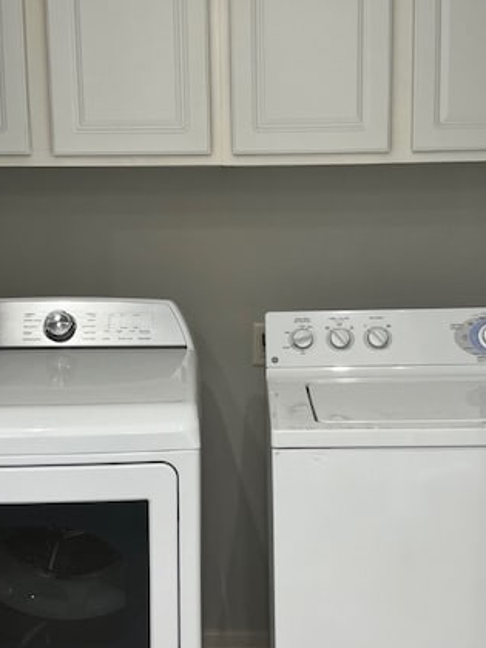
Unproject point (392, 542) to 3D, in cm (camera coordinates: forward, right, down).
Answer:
(177, 28, 41)

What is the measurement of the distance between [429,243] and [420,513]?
92cm

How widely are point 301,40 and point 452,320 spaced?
28.6 inches

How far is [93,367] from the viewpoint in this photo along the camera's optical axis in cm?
205

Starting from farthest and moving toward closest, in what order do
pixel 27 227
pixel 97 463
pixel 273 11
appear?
pixel 27 227
pixel 273 11
pixel 97 463

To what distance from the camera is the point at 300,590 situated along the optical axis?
1.78m

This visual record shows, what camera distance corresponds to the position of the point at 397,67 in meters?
2.09

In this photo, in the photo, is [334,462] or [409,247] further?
[409,247]

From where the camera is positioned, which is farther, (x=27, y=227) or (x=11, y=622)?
(x=27, y=227)

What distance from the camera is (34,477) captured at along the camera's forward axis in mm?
1691

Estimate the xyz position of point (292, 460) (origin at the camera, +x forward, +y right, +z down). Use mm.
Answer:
(1739, 91, 250)

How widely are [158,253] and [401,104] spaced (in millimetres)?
752

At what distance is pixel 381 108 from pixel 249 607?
1392 mm

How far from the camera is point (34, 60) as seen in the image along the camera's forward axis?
208cm

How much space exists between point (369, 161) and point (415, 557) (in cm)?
88

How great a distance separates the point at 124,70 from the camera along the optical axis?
6.83 feet

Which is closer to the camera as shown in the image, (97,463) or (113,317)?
(97,463)

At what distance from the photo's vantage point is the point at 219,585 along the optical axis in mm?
2614

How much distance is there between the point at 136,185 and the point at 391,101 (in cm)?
71

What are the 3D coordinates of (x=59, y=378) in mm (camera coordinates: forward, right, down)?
(1945, -374, 112)

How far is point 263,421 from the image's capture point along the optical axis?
254 centimetres

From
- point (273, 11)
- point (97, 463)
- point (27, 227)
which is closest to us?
point (97, 463)

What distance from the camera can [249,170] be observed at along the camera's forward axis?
2456mm
